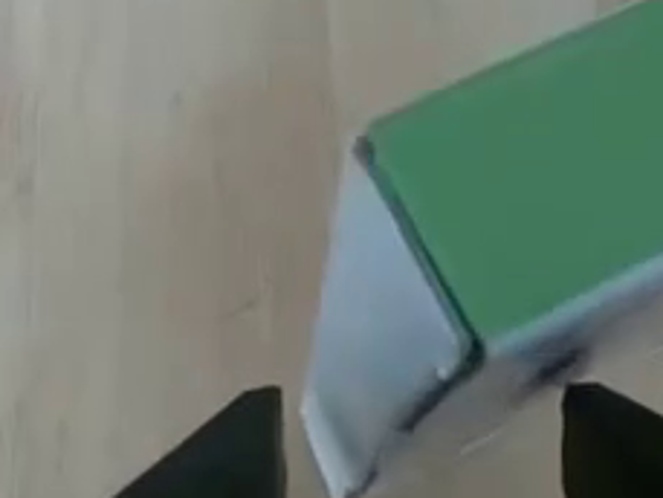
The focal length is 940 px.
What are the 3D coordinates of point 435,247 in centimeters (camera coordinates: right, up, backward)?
(0.8, 0.0, -7.5)

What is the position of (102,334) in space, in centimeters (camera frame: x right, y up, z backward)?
(-3.2, -1.2, -13.3)

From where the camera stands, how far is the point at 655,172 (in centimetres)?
7.9

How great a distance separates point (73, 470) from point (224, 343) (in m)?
0.027

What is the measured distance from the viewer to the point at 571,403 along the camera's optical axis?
0.334ft

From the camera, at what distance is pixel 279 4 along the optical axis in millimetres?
156

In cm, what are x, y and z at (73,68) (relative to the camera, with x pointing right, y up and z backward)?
(-4.1, 2.9, -14.9)

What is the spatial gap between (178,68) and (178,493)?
0.089 meters

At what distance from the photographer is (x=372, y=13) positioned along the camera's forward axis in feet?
0.514

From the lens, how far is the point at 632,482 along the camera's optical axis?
85 millimetres

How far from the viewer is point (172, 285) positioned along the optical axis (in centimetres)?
13.6

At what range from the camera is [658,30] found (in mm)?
84

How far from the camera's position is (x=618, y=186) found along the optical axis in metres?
0.079

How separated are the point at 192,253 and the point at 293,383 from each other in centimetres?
2.5

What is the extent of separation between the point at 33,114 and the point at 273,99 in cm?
3.7

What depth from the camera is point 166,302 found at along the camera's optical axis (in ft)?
0.444
